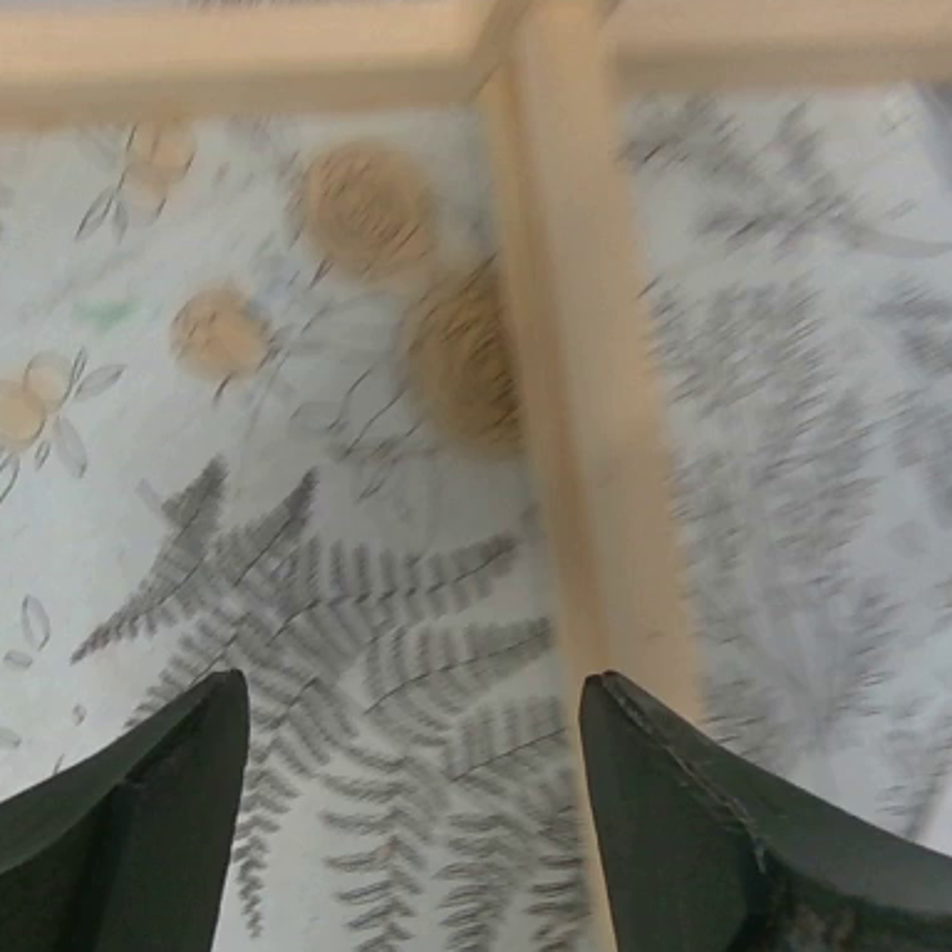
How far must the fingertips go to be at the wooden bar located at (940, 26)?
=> 187mm.
